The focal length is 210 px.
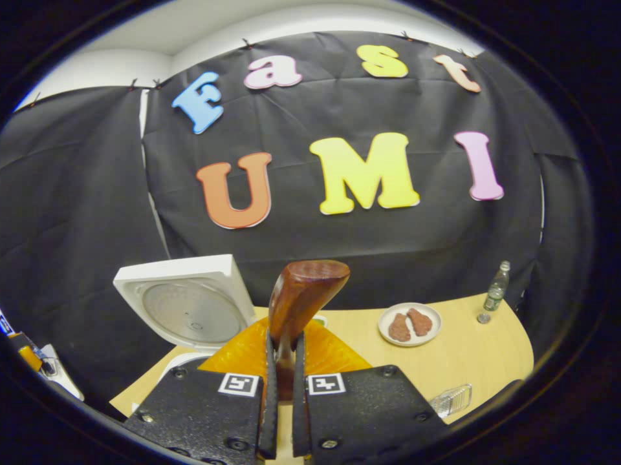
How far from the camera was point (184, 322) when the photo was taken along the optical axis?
293 millimetres

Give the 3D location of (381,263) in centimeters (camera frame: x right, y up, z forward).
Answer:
(27.4, -12.9, 74.9)

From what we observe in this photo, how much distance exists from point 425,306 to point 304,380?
2.262ft

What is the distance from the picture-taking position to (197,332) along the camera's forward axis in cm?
31.1

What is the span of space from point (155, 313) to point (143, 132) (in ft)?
3.059

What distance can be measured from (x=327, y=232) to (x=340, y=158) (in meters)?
0.315

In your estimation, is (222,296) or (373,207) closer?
(222,296)

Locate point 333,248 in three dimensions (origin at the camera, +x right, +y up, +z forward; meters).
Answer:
(0.087, -0.067, 0.772)

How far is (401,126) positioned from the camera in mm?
644

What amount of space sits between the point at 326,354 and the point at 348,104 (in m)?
0.859

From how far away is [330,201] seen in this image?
750 mm

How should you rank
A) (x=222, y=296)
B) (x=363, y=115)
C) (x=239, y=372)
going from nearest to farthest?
(x=239, y=372) < (x=222, y=296) < (x=363, y=115)

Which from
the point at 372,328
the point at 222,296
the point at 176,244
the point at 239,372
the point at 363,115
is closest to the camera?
the point at 239,372

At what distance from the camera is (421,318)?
55.2 cm

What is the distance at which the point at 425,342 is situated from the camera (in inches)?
17.97

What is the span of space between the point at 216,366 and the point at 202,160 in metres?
0.891

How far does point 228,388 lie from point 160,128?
108.3cm

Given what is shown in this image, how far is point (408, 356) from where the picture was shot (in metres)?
0.424

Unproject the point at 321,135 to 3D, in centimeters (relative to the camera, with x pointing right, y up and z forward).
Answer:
(5.3, 41.1, 69.8)

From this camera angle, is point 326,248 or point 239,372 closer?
point 239,372

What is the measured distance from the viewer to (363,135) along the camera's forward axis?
0.676 m

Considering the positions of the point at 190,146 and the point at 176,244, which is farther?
the point at 176,244

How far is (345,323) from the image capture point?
631mm
